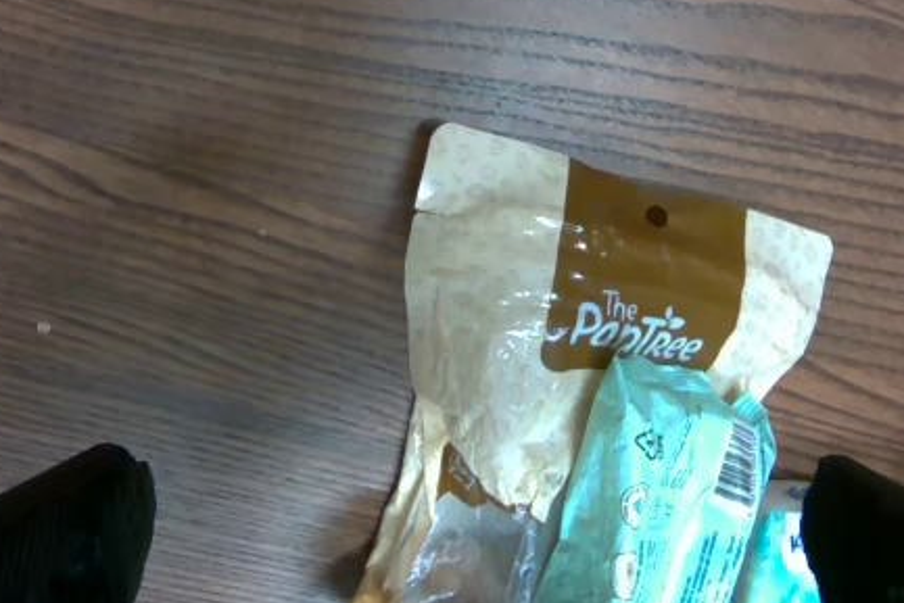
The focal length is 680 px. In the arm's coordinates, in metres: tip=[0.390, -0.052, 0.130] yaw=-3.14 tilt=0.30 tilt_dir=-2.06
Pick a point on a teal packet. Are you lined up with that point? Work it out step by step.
Teal packet: at (675, 460)
Going straight down, the gripper lands at: (415, 292)
Error right in the picture ≈ 0.075 m
Error up in the picture ≈ -0.049 m
Picture right, in the arm's axes = (cos(yaw), sin(yaw)) = (cos(-3.14), sin(-3.14)) = (-1.000, -0.002)
Picture up, in the arm's axes = (-sin(yaw), cos(yaw)) = (0.002, -1.000)
Move = error right × picture right + error up × picture up = 0.075 × (-1.000, -0.002) + (-0.049) × (0.002, -1.000) = (-0.075, 0.049) m
New position = tip + move = (0.390, -0.052) + (-0.075, 0.049) = (0.315, -0.003) m
Length of the move = √((-0.075)² + 0.049²) = 0.090 m
Lined up (within 0.02 m)? 0.090 ≥ 0.02, so no
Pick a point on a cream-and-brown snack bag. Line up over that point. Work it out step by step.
Cream-and-brown snack bag: at (579, 266)
Going straight down, the gripper lands at: (415, 292)
Error right in the picture ≈ 0.048 m
Error up in the picture ≈ 0.008 m
Picture right, in the arm's axes = (cos(yaw), sin(yaw)) = (cos(-3.14), sin(-3.14)) = (-1.000, -0.002)
Picture up, in the arm's axes = (-sin(yaw), cos(yaw)) = (0.002, -1.000)
Move = error right × picture right + error up × picture up = 0.048 × (-1.000, -0.002) + 0.008 × (0.002, -1.000) = (-0.048, -0.008) m
New position = tip + move = (0.390, -0.052) + (-0.048, -0.008) = (0.342, -0.060) m
Length of the move = √((-0.048)² + (-0.008)²) = 0.049 m
Lined up already (within 0.02 m)? 0.049 ≥ 0.02, so no
